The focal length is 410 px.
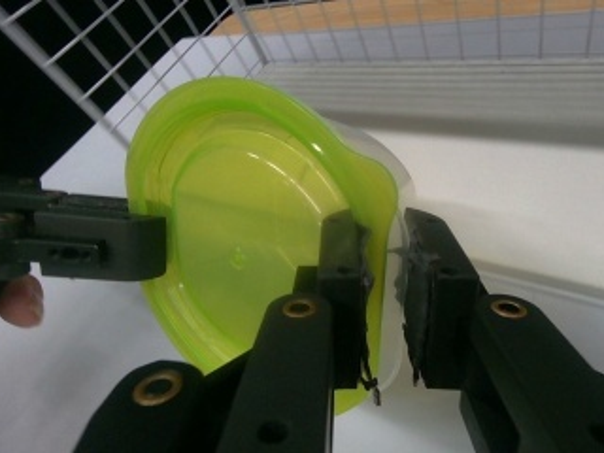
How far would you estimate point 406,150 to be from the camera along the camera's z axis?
247 millimetres

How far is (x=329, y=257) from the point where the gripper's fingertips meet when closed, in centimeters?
3.1

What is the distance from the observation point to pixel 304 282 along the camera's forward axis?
0.09 m

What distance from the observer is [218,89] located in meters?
0.12

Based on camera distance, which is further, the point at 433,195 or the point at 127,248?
the point at 433,195

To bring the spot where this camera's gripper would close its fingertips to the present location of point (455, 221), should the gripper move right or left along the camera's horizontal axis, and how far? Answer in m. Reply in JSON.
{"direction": "right", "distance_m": 0.060}

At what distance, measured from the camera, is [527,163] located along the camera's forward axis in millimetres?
205

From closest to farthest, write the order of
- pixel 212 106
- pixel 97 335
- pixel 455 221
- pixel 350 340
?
pixel 350 340 < pixel 212 106 < pixel 455 221 < pixel 97 335

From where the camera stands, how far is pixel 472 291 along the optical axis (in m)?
0.07

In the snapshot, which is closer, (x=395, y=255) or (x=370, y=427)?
(x=395, y=255)

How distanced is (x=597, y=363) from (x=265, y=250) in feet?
0.46

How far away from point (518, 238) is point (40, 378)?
302 millimetres

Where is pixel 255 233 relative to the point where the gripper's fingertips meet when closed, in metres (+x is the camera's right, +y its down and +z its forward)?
(-0.034, -0.006, 0.025)

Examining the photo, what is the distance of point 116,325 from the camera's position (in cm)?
28.1

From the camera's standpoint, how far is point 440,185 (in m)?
0.22

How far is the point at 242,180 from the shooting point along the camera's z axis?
13.5cm

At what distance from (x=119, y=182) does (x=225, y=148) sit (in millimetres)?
288

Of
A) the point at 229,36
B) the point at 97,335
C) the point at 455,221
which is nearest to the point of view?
the point at 455,221

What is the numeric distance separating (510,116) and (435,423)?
0.17 m

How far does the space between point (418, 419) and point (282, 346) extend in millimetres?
138

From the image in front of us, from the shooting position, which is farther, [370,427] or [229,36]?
[229,36]

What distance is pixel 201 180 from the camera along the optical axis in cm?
14.8

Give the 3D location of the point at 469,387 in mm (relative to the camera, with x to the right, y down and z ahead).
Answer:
(32, 31, 75)

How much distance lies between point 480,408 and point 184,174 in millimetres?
122

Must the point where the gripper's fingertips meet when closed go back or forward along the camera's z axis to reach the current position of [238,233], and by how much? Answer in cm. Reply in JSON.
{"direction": "forward", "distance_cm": 3.0}

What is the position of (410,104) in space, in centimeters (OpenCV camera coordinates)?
(7.3, -8.2, 26.9)

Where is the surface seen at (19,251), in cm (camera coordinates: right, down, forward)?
(-9.6, 0.9, 14.9)
